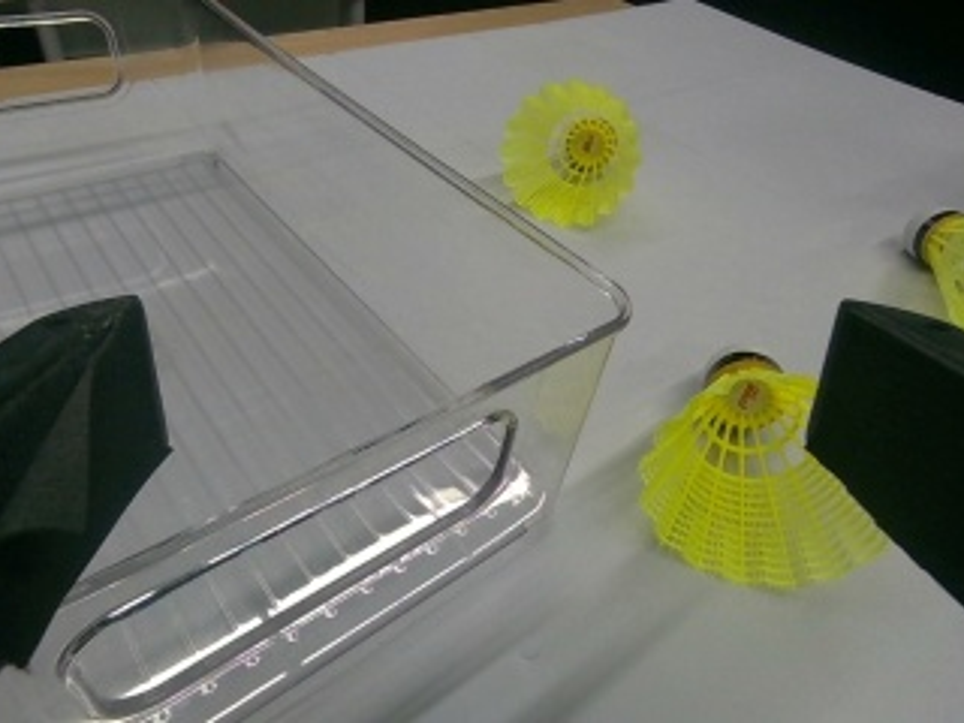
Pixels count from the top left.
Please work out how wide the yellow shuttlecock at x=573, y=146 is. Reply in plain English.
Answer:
Measured across, the yellow shuttlecock at x=573, y=146 comes to 0.061 meters.
